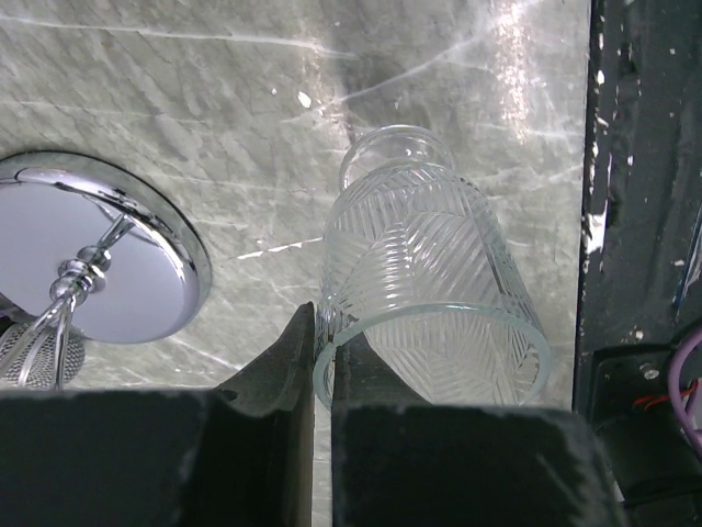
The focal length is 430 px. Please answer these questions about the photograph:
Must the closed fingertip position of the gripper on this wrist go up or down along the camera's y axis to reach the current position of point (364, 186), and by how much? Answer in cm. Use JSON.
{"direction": "up", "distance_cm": 4.6}

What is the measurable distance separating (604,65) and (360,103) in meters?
0.115

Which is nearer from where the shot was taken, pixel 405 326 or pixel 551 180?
pixel 405 326

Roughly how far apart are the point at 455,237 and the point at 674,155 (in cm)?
18.0

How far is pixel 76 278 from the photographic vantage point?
26.3cm

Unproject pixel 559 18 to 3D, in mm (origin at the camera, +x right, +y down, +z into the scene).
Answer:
(92, -109, 186)

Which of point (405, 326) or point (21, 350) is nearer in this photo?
point (405, 326)

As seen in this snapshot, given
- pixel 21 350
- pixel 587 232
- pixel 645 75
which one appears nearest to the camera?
pixel 645 75

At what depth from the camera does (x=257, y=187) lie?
248 mm

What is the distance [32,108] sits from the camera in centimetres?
22.2

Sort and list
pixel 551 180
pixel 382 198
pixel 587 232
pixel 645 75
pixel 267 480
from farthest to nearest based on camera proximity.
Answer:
pixel 587 232 → pixel 551 180 → pixel 645 75 → pixel 382 198 → pixel 267 480

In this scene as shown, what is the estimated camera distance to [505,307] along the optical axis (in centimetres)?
10.8

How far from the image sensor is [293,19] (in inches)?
7.51

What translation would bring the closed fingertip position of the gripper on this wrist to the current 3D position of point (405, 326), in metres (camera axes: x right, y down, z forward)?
(0.025, 0.003, 0.002)

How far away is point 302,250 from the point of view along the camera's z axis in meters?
0.277

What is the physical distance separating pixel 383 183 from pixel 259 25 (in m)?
0.107

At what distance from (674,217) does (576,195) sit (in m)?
0.061

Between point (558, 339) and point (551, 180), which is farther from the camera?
point (558, 339)

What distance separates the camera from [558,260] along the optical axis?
0.275m

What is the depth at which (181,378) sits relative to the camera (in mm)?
377

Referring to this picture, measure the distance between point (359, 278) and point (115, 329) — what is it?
25.3cm

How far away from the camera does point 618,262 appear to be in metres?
0.273

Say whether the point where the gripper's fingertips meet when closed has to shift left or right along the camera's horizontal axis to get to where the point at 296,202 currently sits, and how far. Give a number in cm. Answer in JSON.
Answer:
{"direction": "left", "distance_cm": 2.5}

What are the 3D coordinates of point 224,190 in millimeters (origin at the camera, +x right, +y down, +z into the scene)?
(-73, -44, 250)

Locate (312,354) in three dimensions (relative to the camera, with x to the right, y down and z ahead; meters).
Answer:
(-0.009, 0.021, 0.103)

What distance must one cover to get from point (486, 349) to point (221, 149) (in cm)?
17.3

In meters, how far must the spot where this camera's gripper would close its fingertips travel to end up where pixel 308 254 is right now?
0.134
